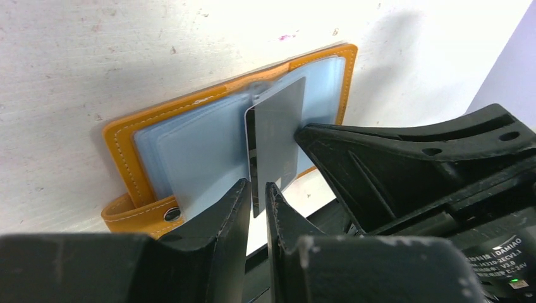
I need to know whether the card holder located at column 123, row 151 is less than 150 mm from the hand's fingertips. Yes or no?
yes
